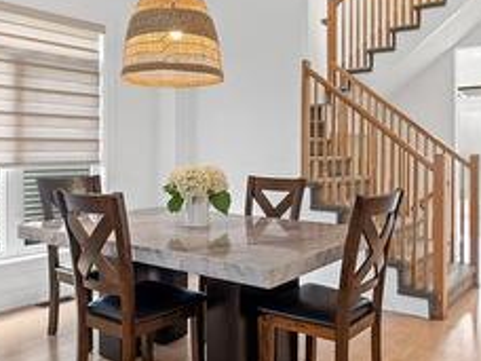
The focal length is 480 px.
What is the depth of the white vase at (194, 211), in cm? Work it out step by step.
Edge pixels: (196, 195), (196, 227)
Actual size ≈ 17.4 cm
Apparent size = 227 - 195 = 32 px
Distance = focal length * actual size / apparent size = 480 * 17.4 / 32 = 261.0 cm
